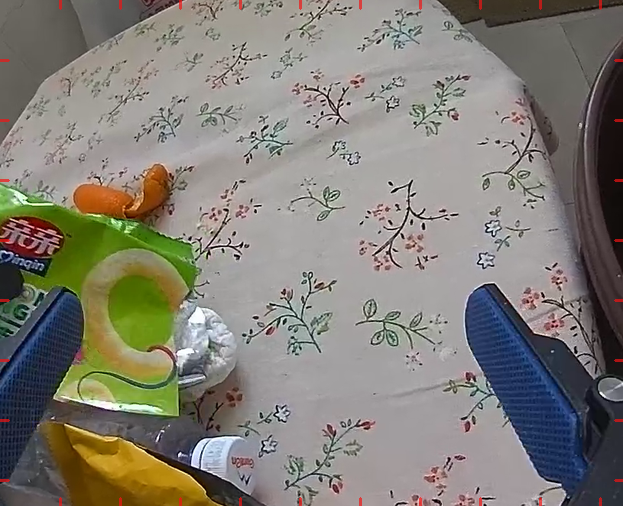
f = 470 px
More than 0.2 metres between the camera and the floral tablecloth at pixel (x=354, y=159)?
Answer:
Yep.
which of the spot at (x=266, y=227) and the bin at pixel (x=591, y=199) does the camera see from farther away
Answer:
spot at (x=266, y=227)
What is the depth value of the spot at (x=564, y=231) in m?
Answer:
0.223
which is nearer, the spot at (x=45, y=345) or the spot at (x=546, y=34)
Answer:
spot at (x=45, y=345)
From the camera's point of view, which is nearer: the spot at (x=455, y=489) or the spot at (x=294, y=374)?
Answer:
spot at (x=455, y=489)
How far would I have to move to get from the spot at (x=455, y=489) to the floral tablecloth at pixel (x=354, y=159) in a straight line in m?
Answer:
0.198
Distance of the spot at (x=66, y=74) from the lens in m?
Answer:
0.506
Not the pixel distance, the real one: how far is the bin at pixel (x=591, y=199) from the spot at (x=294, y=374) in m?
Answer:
0.169
